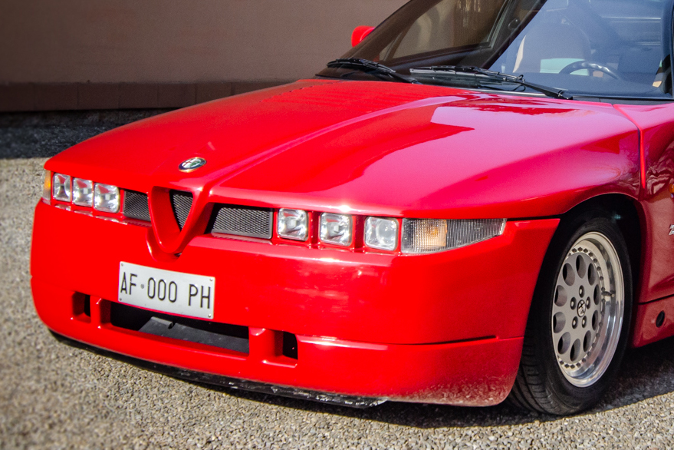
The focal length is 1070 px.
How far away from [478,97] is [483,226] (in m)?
0.91

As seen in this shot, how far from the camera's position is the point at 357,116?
3.51 meters

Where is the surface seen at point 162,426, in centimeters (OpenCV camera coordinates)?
(-50, 58, 324)

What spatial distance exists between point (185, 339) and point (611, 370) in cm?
138

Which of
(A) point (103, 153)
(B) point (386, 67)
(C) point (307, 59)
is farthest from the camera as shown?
(C) point (307, 59)

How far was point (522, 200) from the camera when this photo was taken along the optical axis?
3031 millimetres

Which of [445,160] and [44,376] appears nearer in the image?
[445,160]

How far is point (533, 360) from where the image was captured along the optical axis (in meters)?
3.17

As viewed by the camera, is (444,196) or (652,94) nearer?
(444,196)

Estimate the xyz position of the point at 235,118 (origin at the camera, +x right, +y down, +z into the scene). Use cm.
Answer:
(-34, -36, 363)

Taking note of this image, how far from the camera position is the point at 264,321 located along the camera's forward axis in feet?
9.73

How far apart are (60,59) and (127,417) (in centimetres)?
319

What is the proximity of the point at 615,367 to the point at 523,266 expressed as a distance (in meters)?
0.69

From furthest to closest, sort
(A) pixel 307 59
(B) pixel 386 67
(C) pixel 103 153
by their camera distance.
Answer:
(A) pixel 307 59 → (B) pixel 386 67 → (C) pixel 103 153

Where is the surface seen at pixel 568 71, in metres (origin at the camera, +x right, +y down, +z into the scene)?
(0.87, -0.58, 3.93)

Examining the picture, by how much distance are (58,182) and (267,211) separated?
82 cm

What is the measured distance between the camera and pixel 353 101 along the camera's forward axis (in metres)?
3.76

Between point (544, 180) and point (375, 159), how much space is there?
50 cm

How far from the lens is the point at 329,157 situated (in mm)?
3115

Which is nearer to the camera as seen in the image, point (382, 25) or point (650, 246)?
point (650, 246)

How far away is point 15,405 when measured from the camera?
3357 millimetres

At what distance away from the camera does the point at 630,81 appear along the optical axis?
152 inches

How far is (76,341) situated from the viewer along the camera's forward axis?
338 centimetres
